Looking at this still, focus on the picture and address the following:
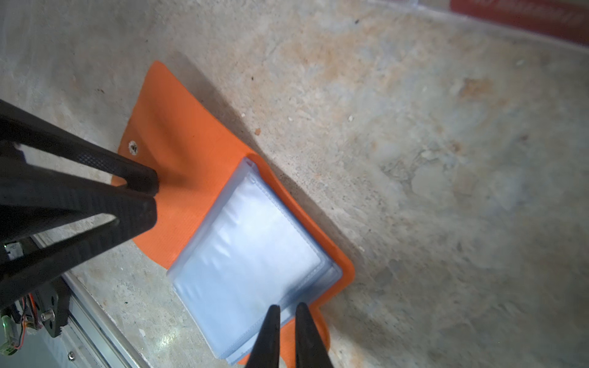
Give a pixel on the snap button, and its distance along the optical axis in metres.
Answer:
[132, 147], 0.128 metres

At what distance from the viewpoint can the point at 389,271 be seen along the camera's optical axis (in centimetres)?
9.0

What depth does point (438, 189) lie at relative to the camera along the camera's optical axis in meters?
0.080

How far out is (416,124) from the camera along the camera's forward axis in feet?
0.262

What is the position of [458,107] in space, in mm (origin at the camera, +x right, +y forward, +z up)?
(63, 74, 30)

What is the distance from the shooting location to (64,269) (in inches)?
3.20

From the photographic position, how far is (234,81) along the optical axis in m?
0.110

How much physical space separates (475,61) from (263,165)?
8.8 centimetres

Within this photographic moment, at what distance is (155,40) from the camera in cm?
13.0

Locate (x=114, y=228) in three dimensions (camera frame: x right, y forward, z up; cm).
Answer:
(-7.2, 8.8, -1.2)

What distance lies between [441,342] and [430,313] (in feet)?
0.038

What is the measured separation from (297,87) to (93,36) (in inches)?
6.83

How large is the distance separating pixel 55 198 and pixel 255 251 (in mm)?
78

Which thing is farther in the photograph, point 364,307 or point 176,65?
point 176,65

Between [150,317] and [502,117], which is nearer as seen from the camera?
[502,117]

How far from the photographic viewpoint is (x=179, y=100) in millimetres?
113

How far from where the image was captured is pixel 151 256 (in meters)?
0.142

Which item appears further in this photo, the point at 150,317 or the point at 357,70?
the point at 150,317
